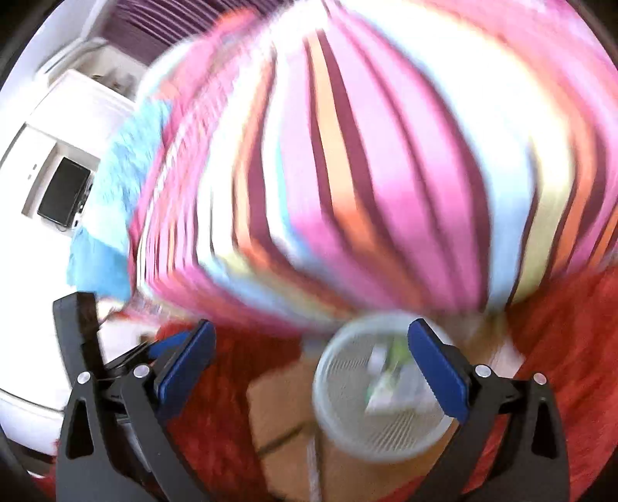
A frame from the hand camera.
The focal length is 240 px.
> Which object, the spot at x=311, y=119 or the spot at x=241, y=353, has more distance to the camera?
the spot at x=241, y=353
> Need to know how much deeper the spot at x=280, y=364 is than the spot at x=488, y=105. Give it in cm.
roughly 36.3 cm
> Which object, the spot at x=364, y=223 or the spot at x=250, y=353, has more distance to the camera?
the spot at x=250, y=353
> Give me the depth of the spot at x=365, y=389. Give it in cm.
roughly 43.3 cm
> Please determine how far apart the spot at x=241, y=353 and the spot at x=280, y=364 are. Give it in cm.
roughly 11.6 cm
